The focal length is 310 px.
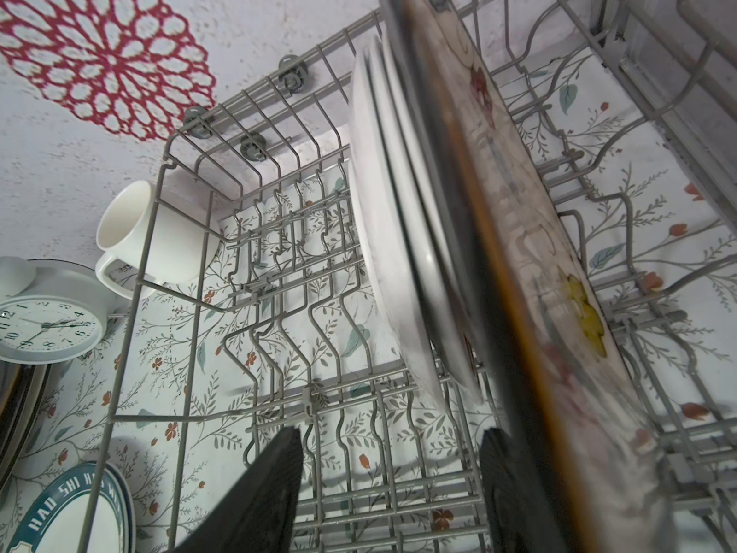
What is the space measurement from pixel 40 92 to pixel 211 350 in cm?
28.9

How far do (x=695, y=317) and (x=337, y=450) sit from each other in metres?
0.26

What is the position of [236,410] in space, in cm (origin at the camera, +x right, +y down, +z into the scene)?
(-12.2, 11.7, 30.2)

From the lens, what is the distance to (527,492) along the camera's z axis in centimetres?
6.7

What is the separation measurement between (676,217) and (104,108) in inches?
20.92

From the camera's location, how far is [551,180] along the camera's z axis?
0.25 meters

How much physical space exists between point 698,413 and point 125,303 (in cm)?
58.2

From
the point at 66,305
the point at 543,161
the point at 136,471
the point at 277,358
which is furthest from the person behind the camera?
the point at 66,305

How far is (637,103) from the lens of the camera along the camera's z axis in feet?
0.78

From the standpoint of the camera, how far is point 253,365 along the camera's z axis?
0.32 meters

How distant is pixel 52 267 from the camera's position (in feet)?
1.23

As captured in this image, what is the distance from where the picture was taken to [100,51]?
0.992 ft

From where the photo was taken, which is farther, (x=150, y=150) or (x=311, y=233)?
(x=150, y=150)

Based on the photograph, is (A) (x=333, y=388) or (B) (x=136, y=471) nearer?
(A) (x=333, y=388)

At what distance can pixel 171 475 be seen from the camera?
0.31m

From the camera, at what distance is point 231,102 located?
0.33 meters

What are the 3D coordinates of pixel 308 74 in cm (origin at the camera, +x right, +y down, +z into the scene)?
(-6.3, -19.9, 33.0)
